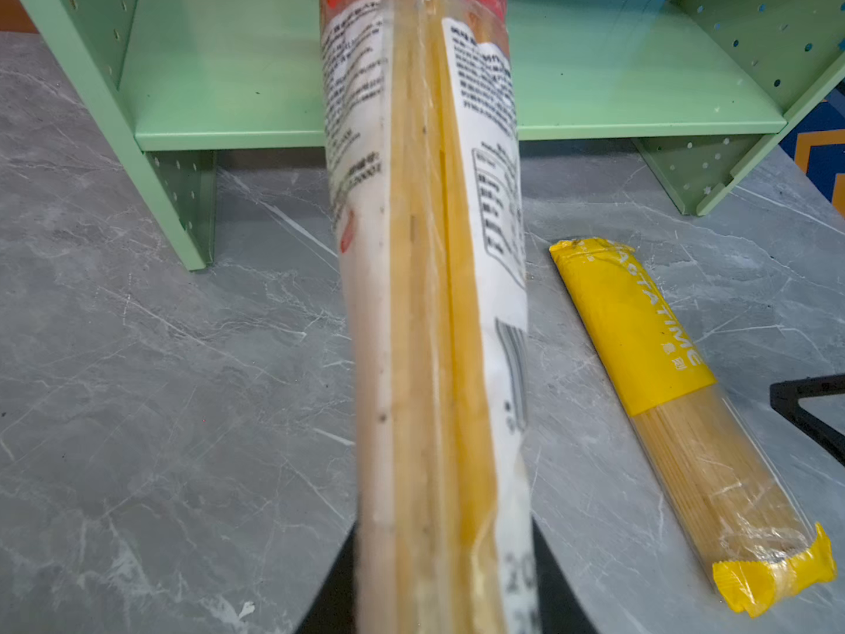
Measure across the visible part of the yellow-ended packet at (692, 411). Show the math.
True size ≈ 7.0 cm
Opposite edges: (643, 445), (723, 391)
Size in the image = √((723 - 643)² + (445 - 391)²) = 97 px
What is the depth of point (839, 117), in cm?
55.8
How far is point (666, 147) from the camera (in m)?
0.47
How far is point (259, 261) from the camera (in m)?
0.32
